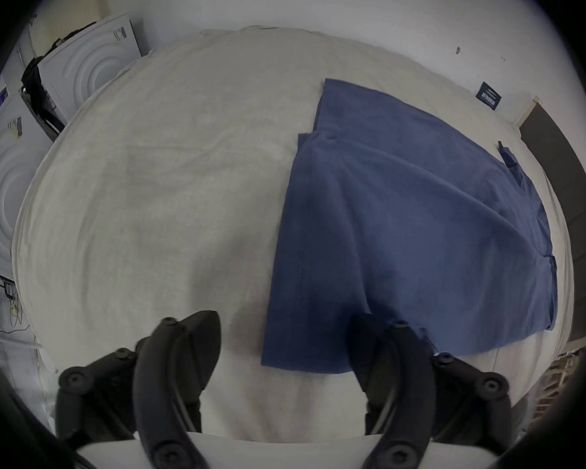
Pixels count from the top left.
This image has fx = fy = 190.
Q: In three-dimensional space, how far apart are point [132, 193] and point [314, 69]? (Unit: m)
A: My estimate is 0.328 metres.
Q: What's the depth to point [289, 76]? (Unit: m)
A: I'd say 0.219 metres.
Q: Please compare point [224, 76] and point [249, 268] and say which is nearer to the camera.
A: Point [249, 268] is closer.
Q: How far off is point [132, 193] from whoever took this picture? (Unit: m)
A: It's 0.134 metres away.
